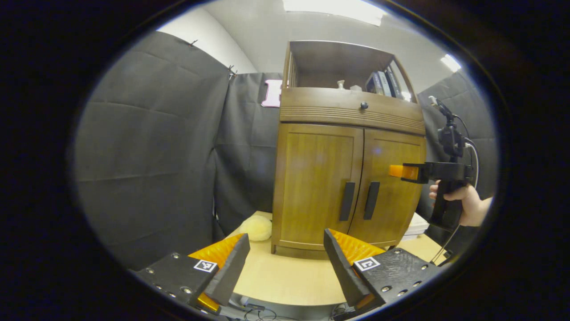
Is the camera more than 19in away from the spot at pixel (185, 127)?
yep
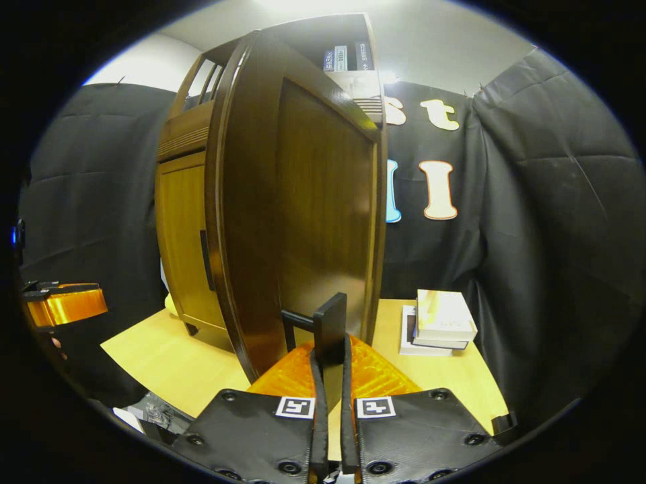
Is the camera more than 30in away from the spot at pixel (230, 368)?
nope
